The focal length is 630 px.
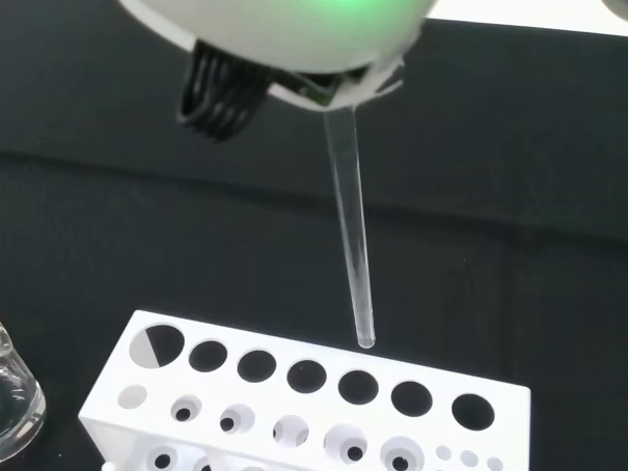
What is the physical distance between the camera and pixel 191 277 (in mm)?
514

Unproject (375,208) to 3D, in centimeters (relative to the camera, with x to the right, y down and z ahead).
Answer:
(5.4, -2.4, 56.1)

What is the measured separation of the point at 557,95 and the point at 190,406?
511 mm

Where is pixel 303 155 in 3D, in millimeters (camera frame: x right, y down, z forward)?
(-10, -78, 614)

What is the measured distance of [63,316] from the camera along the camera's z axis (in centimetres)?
49.1

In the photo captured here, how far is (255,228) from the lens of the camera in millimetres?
548

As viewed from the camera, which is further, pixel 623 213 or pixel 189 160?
pixel 189 160

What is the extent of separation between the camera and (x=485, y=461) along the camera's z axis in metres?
0.317

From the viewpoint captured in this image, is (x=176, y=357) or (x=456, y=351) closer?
(x=176, y=357)

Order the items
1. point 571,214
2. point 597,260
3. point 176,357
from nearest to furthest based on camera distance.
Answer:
point 176,357 < point 597,260 < point 571,214

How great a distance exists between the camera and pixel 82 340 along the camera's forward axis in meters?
0.476

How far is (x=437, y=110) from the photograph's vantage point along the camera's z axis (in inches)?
25.80

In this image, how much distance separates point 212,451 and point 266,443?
0.031 m

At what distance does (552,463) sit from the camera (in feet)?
1.319

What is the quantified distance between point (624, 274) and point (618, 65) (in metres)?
0.307

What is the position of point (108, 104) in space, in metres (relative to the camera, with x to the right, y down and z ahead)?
(-0.219, -0.140, 0.679)

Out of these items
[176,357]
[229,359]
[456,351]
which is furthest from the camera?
[456,351]

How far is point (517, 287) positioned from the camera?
0.496 metres

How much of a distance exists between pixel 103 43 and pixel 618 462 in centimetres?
68.3

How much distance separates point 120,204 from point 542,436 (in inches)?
15.44

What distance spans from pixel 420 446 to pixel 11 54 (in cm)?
67.6

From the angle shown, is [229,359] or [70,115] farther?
[70,115]

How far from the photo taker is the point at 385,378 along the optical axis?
34.9cm
